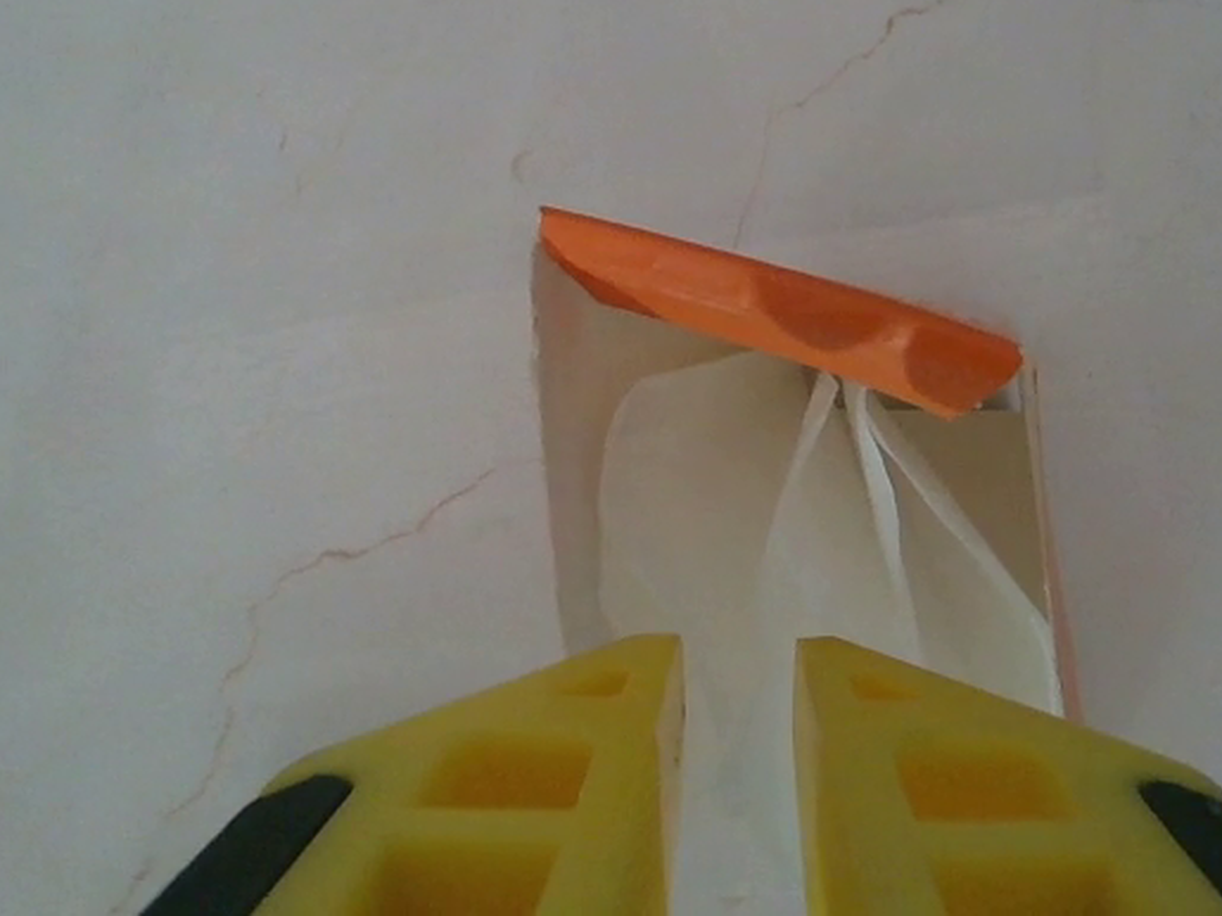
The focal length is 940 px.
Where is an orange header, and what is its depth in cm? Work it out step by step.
Location: (886, 345)
Endpoints: (542, 233), (1001, 385)
Apparent span = √((1001 - 542)² + (385 - 233)²) = 484 px
Physical span ≈ 5.0 cm
Depth = focal length · physical span / apparent span = 940 · 5.0 / 484 = 9.7 cm
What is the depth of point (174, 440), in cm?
23.6
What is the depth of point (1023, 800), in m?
0.069
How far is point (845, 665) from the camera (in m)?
0.082
